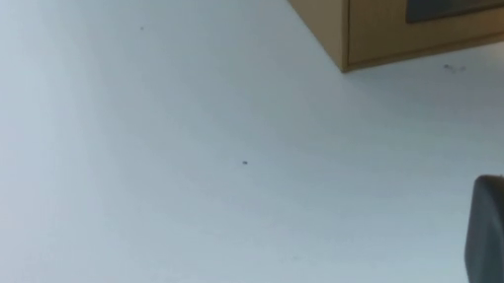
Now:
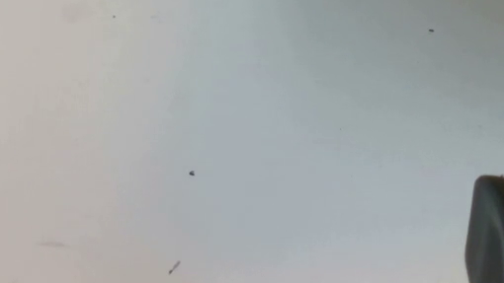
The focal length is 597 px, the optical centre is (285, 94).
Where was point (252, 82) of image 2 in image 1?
[46, 246]
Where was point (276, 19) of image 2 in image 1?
[72, 168]
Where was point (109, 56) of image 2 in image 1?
out of view
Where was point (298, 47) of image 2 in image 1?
[97, 197]
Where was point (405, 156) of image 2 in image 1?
out of view
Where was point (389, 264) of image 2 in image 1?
out of view
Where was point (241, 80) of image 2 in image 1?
[33, 245]
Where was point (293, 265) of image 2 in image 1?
out of view
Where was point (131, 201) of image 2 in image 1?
out of view
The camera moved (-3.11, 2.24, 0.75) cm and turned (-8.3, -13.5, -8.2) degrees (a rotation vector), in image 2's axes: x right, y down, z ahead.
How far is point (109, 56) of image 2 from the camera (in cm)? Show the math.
In image 1: out of view, so can't triangulate
Depth by eye ≈ 32.2 cm
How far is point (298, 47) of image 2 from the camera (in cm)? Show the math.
In image 1: (97, 197)
Lens distortion: small
With the camera's turn undone = (97, 197) rotated by (8.3, 13.5, 8.2) degrees = (239, 90)
Disparity in x = 239 - 298 = -59 px
Pixels from centre = 239 - 285 = -46 px
Depth = (focal length · move right - pixels from centre · move ahead) / disparity = (597 · (-3.11) - (-46) · 0.75) / (-59) = (-1856.67 - (-34.5)) / (-59) = -1822.17 / (-59) = 30.9 cm
